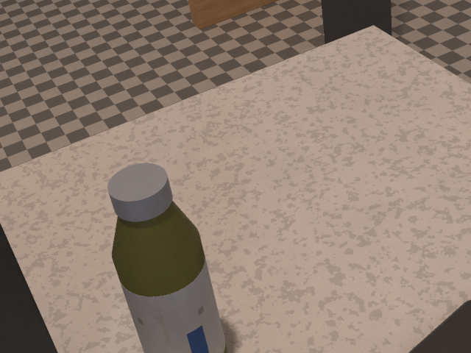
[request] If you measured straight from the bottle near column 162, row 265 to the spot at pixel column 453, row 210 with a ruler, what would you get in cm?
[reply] 24.0 centimeters
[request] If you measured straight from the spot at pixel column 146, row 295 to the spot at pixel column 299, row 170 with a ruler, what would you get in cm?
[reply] 23.2 centimeters
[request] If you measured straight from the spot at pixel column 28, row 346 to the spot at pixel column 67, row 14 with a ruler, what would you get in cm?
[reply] 243.3 centimeters
